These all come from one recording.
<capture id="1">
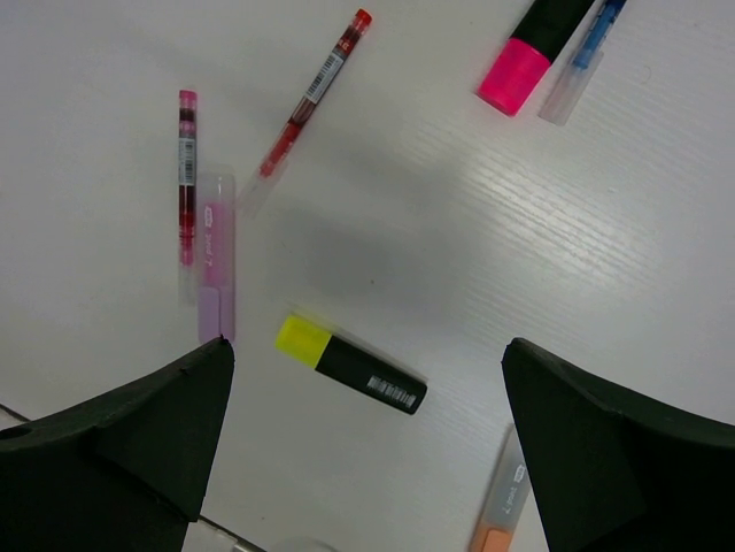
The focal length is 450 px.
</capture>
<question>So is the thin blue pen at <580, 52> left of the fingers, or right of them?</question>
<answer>right</answer>
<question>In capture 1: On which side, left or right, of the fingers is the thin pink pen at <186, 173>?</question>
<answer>left</answer>
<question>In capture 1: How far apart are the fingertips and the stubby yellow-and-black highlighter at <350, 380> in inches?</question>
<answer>6.2 inches</answer>
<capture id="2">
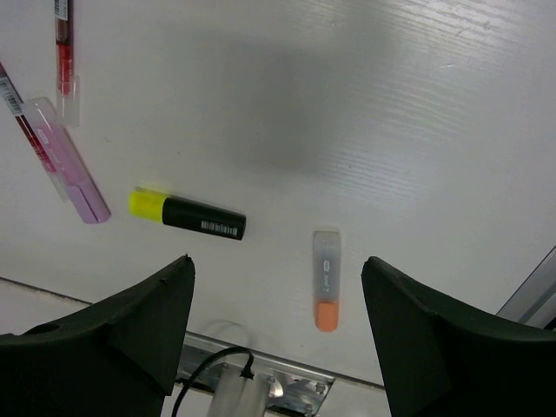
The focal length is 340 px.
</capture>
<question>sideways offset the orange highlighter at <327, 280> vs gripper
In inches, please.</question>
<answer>right by 1.7 inches</answer>
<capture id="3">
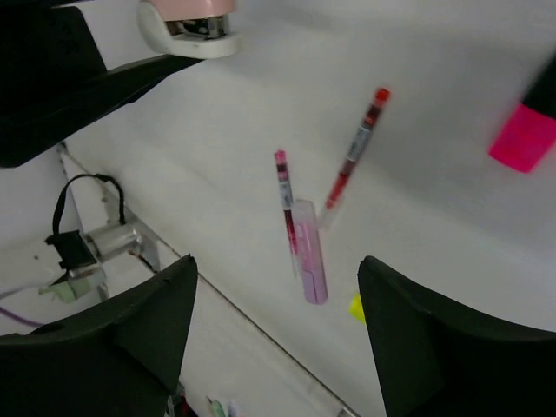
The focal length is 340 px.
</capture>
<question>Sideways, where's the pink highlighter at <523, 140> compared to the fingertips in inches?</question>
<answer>right by 5.3 inches</answer>
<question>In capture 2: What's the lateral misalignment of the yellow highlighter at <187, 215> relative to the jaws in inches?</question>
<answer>left by 3.2 inches</answer>
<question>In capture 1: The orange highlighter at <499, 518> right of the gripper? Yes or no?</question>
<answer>yes</answer>
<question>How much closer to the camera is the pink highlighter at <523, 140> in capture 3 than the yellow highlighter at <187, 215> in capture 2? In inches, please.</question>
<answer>4.6 inches</answer>
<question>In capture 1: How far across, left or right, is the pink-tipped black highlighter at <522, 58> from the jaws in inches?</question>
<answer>right by 3.3 inches</answer>
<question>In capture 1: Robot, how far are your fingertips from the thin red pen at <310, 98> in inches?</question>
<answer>7.1 inches</answer>
